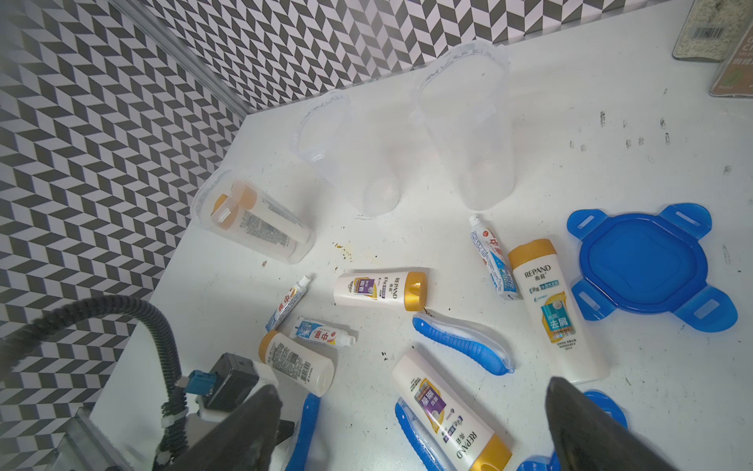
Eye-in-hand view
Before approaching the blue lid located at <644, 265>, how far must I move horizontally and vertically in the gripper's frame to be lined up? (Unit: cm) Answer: right 21.1cm, down 2.7cm
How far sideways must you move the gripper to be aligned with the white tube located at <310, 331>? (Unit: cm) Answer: left 11.2cm
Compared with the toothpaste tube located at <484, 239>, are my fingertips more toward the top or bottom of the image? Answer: bottom
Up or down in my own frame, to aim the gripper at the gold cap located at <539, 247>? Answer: down
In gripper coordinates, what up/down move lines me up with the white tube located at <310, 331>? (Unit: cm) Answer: down 15.2cm
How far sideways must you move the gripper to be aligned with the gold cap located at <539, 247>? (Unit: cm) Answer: right 13.4cm
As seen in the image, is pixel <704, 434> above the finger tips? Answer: no
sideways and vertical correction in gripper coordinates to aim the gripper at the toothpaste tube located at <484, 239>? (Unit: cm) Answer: right 9.5cm, down 3.4cm
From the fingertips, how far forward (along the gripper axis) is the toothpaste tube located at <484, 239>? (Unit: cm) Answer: 19.8cm
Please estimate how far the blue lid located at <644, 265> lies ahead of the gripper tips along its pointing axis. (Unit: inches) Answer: 5.3in
